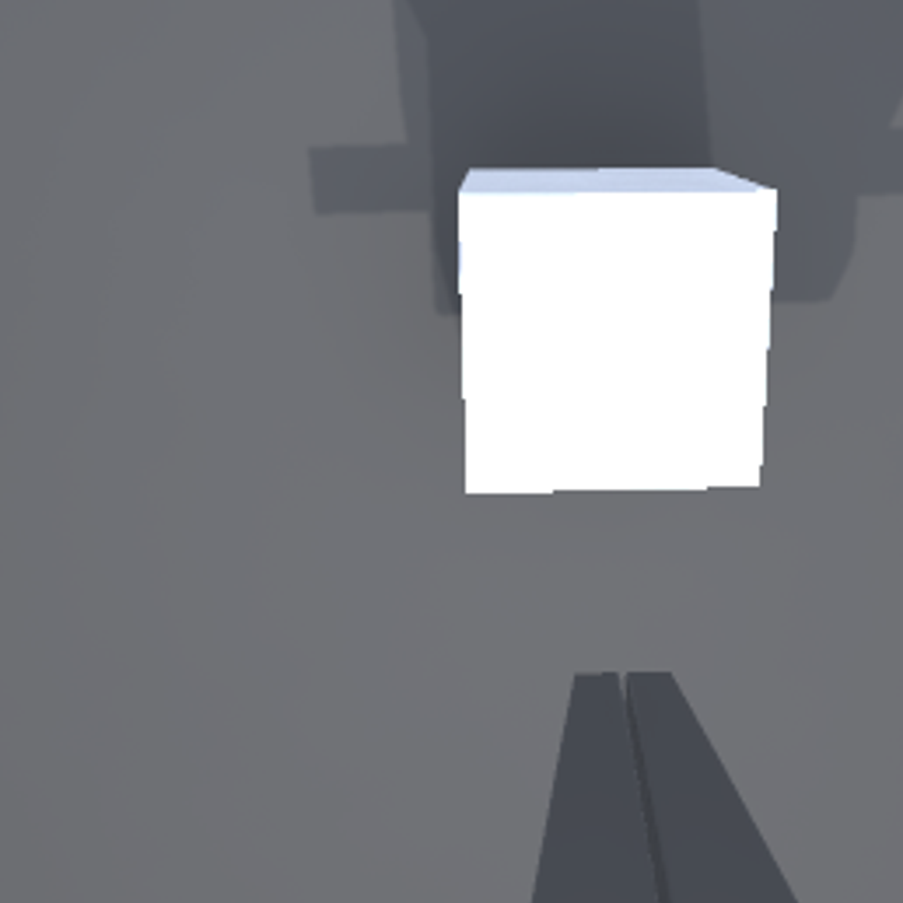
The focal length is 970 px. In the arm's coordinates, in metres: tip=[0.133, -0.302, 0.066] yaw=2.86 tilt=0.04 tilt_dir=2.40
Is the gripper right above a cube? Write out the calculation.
Cube: at (614, 327)
Where the gripper would land: (570, 432)
Error right in the picture ≈ 0.004 m
Error up in the picture ≈ 0.033 m
Picture right, in the arm's axes = (cos(yaw), sin(yaw)) = (cos(2.86), sin(2.86)) = (-0.961, 0.278)
Picture up, in the arm's axes = (-sin(yaw), cos(yaw)) = (-0.278, -0.961)
Move = error right × picture right + error up × picture up = 0.004 × (-0.961, 0.278) + 0.033 × (-0.278, -0.961) = (-0.013, -0.031) m
Target = tip + move = (0.133, -0.302) + (-0.013, -0.031) = (0.120, -0.333) m
Length of the move = √((-0.013)² + (-0.031)²) = 0.034 m
Lined up (within 0.02 m)? 0.034 ≥ 0.02, so no
